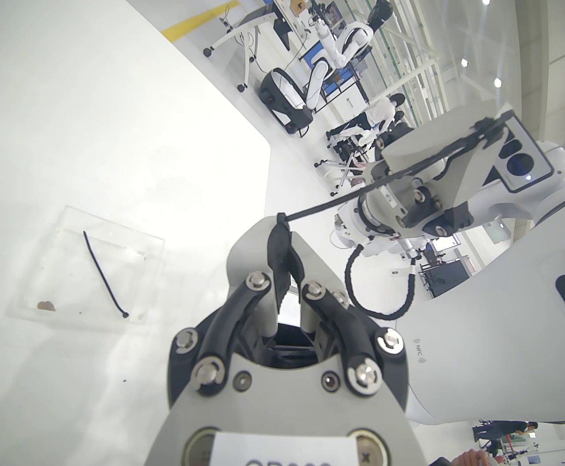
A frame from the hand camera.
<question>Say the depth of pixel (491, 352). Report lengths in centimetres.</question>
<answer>26.4 centimetres</answer>
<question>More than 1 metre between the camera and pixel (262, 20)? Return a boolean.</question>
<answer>true</answer>
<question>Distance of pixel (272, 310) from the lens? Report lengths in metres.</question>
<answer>0.092 metres</answer>
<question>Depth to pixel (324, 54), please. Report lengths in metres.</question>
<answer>2.140 metres</answer>
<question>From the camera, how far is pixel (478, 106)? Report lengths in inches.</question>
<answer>3.5 inches</answer>
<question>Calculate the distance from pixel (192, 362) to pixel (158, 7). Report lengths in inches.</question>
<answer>106.4 inches</answer>
